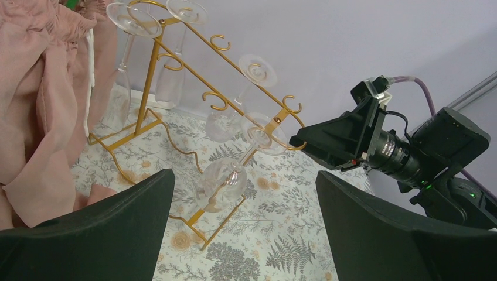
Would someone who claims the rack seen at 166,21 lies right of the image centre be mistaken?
yes

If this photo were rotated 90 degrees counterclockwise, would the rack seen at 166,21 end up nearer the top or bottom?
bottom

